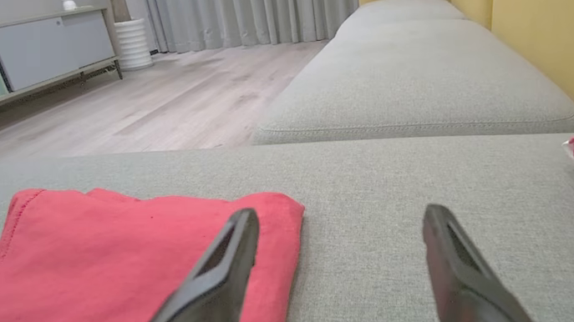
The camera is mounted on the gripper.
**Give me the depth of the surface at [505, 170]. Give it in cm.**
about 34.6cm

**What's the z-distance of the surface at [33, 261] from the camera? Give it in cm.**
about 27.5cm

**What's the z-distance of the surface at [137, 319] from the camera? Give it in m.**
about 0.223m

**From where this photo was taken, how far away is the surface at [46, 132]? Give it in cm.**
about 212.4cm

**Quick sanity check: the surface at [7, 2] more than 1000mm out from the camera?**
yes

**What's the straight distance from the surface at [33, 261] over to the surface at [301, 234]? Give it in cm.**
about 17.3cm

